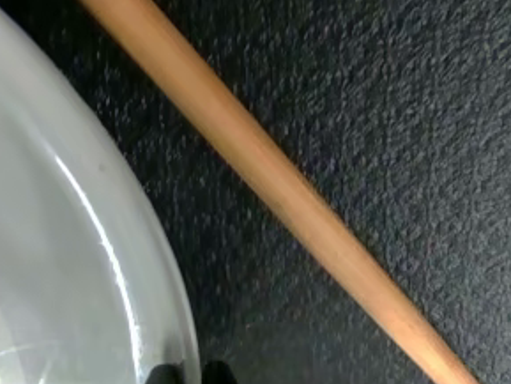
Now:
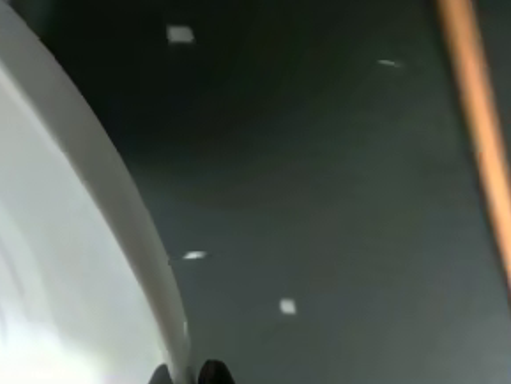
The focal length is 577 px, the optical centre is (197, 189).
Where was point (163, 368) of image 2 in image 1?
on the gripper
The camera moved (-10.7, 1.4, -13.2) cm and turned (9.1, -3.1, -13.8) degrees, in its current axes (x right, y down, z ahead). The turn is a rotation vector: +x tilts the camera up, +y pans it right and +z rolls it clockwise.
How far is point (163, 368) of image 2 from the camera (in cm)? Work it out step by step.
Match in image 1: it moves with the camera, so can't triangulate
Depth ≈ 8.9 cm
